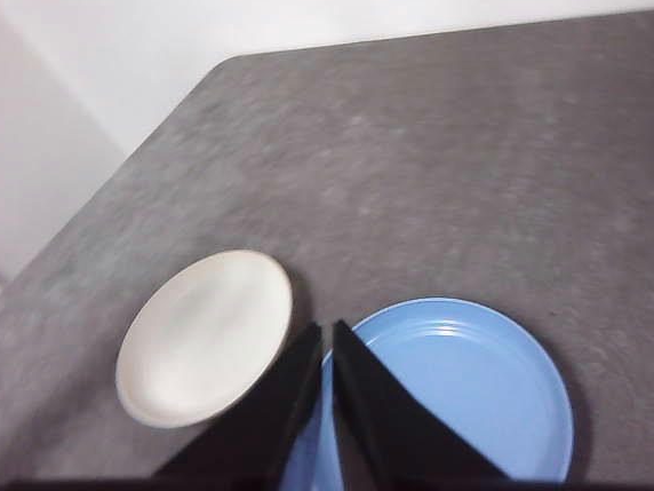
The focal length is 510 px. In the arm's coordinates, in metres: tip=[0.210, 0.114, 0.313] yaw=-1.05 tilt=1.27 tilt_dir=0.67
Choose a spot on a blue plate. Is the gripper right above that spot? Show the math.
Blue plate: at (459, 389)
Going straight down, the gripper lands: below the image
Offset right in the image ~ -0.016 m
Offset up in the image ~ 0.144 m
Image right, in the arm's axes = (cos(yaw), sin(yaw)) = (cos(-1.05), sin(-1.05)) = (0.498, -0.867)
Image up, in the arm's axes = (-sin(yaw), cos(yaw)) = (0.867, 0.498)
Move = offset right * image right + offset up * image up = -0.016 * (0.498, -0.867) + 0.144 * (0.867, 0.498) = (0.117, 0.086) m
New position = tip + move = (0.210, 0.114) + (0.117, 0.086) = (0.327, 0.200) m
Distance to move = sqrt(0.117**2 + 0.086**2) = 0.145 m
Lined up (within 0.02 m)? 0.145 >= 0.02, so no
